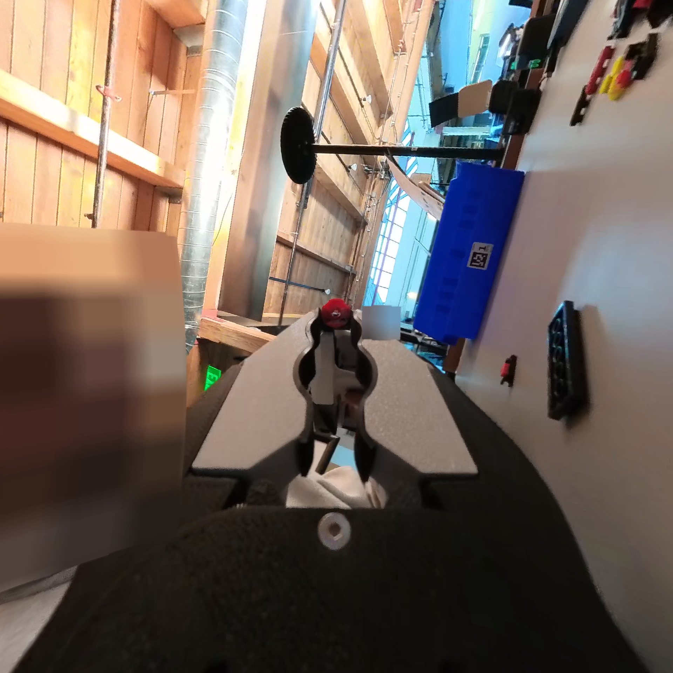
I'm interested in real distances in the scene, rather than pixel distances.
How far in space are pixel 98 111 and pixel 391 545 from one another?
3113 millimetres

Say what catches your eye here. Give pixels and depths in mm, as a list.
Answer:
- black plate [566, 360]: 98 mm

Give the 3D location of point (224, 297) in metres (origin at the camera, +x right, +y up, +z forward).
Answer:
(-1.093, 0.379, 2.765)

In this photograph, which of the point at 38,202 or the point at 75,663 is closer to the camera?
the point at 75,663

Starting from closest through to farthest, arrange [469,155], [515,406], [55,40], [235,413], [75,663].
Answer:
[75,663], [235,413], [515,406], [469,155], [55,40]

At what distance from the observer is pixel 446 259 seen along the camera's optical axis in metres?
0.469

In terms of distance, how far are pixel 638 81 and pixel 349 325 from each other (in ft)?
0.526

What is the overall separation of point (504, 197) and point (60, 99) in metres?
2.842

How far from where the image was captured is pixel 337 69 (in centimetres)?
415.6

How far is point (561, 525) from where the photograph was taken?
2.15 inches

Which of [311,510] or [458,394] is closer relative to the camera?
[311,510]

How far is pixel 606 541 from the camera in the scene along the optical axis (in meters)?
0.064

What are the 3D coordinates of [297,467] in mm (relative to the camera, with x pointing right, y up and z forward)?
(-10, -34, 73)

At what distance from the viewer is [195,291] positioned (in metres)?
2.246

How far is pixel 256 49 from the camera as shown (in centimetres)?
241.6

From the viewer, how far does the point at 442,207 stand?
3.960 feet

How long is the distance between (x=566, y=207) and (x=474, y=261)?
0.998ft

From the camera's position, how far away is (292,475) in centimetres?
7.3
